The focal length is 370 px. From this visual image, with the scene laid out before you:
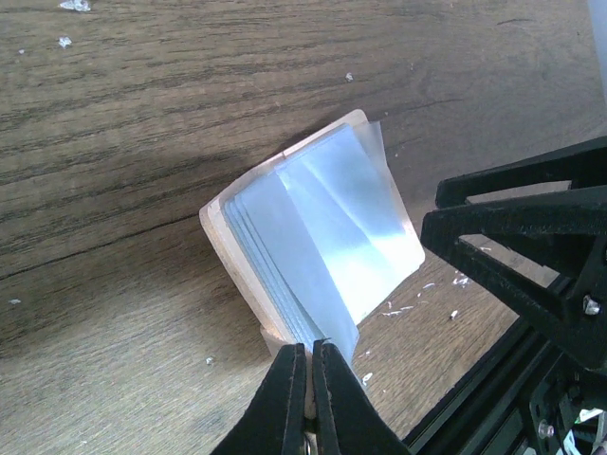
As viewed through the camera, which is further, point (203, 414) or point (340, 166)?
point (340, 166)

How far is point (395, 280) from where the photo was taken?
22.5 cm

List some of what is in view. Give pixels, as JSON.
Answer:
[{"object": "clear plastic sleeves", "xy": [322, 227]}]

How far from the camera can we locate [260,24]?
0.191 meters

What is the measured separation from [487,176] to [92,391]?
19.4 cm

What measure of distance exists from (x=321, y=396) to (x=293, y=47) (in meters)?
0.189

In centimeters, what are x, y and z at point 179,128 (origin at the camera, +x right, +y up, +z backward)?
(-5.7, 4.6, -16.5)

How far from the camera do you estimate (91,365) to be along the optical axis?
0.141m

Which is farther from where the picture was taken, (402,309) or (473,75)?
(473,75)

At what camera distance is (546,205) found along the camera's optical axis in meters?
0.123

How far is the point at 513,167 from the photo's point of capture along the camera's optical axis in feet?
0.563

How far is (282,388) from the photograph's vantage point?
0.224ft

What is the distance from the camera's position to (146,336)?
15.3cm

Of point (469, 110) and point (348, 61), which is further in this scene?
point (469, 110)

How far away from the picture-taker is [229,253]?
146 millimetres

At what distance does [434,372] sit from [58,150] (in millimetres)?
252

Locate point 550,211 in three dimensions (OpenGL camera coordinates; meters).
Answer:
(0.080, 0.006, -0.122)

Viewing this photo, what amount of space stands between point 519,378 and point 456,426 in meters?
0.086
